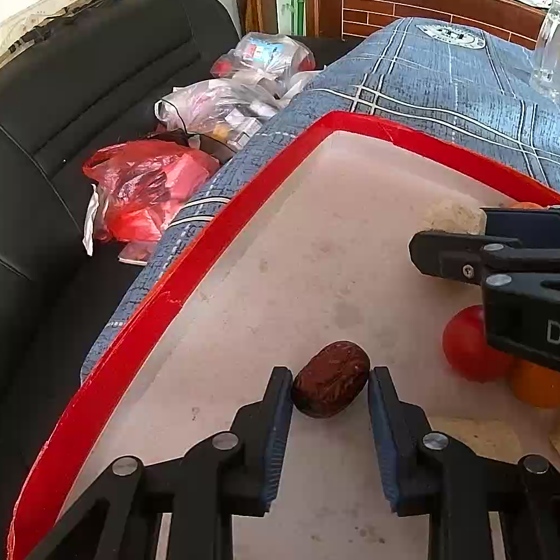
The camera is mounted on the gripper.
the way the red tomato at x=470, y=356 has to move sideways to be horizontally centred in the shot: left.
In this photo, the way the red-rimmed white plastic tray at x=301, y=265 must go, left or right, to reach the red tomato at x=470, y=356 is right.
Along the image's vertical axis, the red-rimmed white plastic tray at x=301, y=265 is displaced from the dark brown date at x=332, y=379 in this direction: up.
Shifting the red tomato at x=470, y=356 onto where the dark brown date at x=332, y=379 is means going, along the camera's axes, 2.0 inches to the left, 0.2 inches down and 0.3 inches back.
